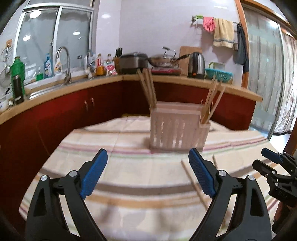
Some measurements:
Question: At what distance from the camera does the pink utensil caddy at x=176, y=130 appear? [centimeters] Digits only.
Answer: 31.1

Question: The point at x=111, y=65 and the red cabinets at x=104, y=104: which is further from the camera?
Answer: point at x=111, y=65

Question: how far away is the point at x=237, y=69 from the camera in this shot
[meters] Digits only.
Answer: 0.732

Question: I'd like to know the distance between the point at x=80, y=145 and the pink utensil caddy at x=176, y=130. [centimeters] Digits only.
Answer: 34.3

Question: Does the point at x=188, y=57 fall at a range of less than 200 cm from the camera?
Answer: yes

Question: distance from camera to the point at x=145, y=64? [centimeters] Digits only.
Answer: 108.8

